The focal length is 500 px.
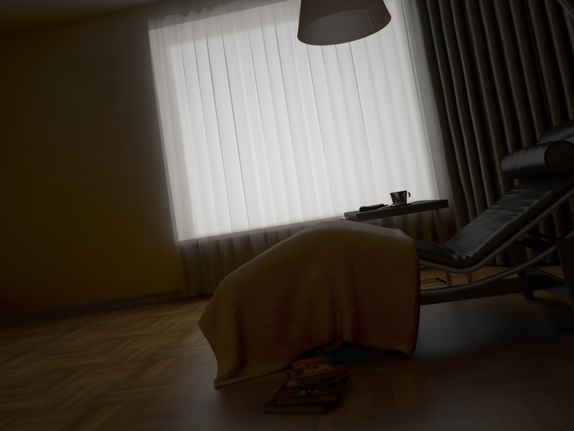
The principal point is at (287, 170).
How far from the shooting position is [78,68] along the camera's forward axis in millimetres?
4201

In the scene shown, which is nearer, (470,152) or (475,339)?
(475,339)

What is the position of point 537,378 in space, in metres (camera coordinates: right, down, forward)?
(0.74, 0.61, 1.46)

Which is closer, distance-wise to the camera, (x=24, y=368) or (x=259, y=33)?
(x=24, y=368)

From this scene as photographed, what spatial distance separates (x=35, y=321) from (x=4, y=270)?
513 mm

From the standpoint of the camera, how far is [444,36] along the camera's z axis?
3.47 metres

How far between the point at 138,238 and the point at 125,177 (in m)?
0.52

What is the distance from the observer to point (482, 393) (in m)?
1.42

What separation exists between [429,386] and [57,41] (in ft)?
13.2

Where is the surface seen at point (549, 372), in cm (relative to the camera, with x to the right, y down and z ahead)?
(79, 61, 149)

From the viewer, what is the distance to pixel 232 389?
5.83 ft

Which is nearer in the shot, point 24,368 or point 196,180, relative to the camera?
point 24,368

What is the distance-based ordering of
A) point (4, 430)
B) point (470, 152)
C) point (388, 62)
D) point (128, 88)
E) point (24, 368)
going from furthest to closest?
point (128, 88) > point (388, 62) > point (470, 152) > point (24, 368) > point (4, 430)

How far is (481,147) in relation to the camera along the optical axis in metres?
3.29

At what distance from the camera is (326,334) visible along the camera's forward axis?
1848 millimetres

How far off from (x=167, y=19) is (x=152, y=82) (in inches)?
20.5

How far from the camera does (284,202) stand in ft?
12.6

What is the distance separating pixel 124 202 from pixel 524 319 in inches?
123

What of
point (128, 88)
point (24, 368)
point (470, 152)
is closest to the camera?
point (24, 368)

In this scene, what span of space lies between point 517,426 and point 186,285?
3.02 meters

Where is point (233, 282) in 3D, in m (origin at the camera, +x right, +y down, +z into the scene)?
(-0.21, 0.44, 1.96)

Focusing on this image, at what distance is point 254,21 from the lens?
3.93 meters

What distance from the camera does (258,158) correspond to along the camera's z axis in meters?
3.85
